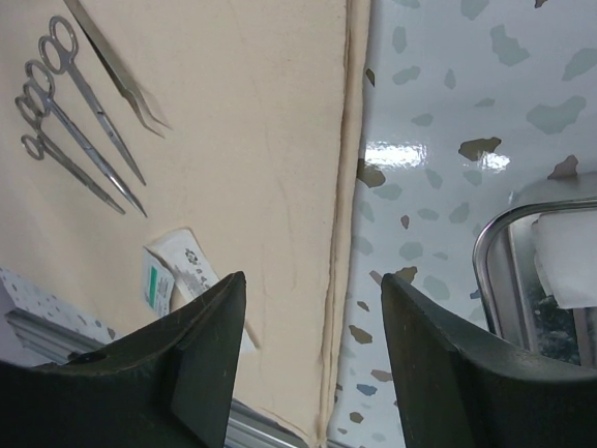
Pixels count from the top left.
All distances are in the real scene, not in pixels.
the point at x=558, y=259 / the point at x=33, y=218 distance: 53.3 cm
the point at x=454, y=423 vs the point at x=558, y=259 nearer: the point at x=454, y=423
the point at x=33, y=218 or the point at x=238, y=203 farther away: the point at x=33, y=218
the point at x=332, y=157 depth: 23.3 cm
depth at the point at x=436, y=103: 19.6 cm
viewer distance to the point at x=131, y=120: 31.5 cm
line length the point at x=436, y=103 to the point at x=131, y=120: 22.8 cm
